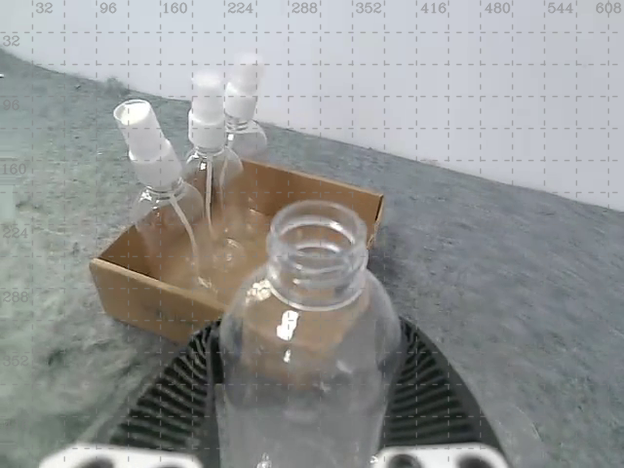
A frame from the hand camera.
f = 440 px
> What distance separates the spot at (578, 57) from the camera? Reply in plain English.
13.7 inches, roughly.
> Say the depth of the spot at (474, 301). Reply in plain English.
Approximately 12.3 inches.
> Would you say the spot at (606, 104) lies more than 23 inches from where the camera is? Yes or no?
no
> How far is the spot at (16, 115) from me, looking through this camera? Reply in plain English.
Roughly 19.5 inches.
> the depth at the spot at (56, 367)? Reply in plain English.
10.6 inches, roughly.
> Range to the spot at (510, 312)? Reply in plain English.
Depth: 12.1 inches.
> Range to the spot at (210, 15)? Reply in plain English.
About 17.6 inches.
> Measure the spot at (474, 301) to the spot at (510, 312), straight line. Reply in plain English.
I'd say 1.0 inches.
